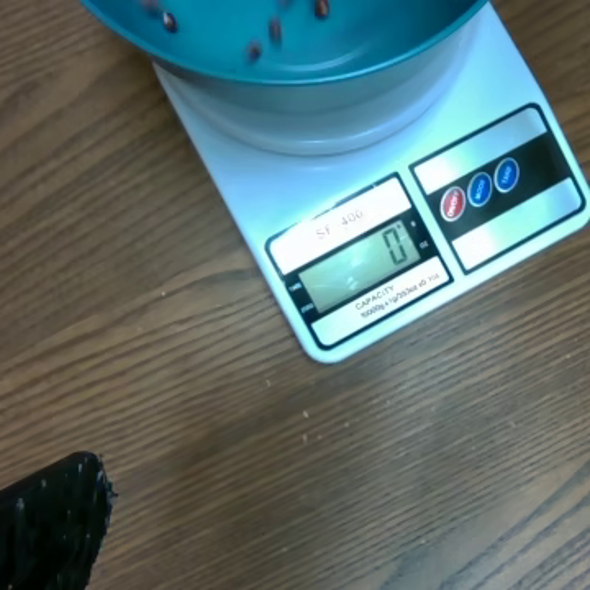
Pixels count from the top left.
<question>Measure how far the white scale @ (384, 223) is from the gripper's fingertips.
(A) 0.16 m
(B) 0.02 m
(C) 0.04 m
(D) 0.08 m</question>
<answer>A</answer>
